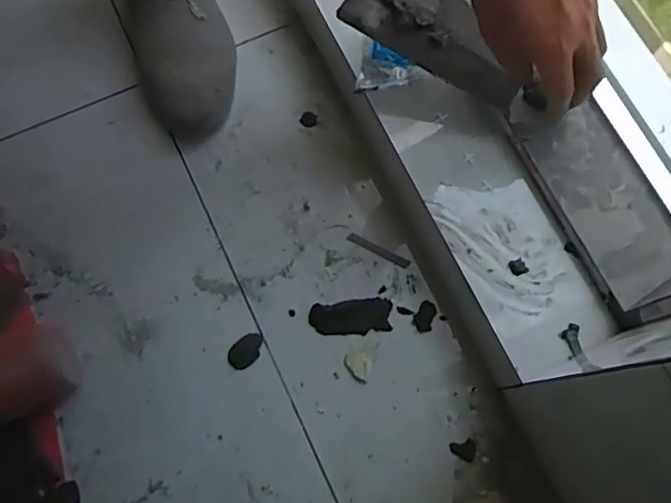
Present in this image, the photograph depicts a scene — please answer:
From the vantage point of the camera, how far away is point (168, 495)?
57.0cm

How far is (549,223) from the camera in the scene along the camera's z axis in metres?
0.542

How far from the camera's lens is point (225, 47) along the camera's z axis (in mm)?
679

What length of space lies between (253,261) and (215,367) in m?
0.115

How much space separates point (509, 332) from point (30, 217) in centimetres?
51.6

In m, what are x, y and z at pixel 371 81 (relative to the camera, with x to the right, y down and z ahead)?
(0.036, -0.167, 0.573)

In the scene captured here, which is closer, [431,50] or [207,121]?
[431,50]

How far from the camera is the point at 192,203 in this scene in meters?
0.650

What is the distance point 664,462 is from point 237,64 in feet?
1.970

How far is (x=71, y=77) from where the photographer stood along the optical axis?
0.703 m

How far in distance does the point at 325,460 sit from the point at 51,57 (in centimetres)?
55.9

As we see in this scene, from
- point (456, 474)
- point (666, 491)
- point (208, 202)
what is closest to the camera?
point (666, 491)

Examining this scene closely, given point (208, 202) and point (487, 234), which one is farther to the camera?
point (208, 202)

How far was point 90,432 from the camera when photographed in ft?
1.928

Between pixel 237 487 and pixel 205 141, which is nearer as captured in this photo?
pixel 237 487

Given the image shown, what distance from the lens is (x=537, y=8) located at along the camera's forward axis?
40.3 cm

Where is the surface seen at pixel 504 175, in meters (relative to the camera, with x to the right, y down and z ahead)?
(0.163, -0.073, 0.554)

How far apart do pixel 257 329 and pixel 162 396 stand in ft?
0.370

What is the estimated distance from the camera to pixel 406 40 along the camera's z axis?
0.523 metres

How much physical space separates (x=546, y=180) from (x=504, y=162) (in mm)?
47

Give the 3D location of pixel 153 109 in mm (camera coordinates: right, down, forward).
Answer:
(-205, -160, 679)

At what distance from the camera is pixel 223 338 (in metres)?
0.608

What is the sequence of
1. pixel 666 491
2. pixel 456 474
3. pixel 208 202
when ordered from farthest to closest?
pixel 208 202 → pixel 456 474 → pixel 666 491
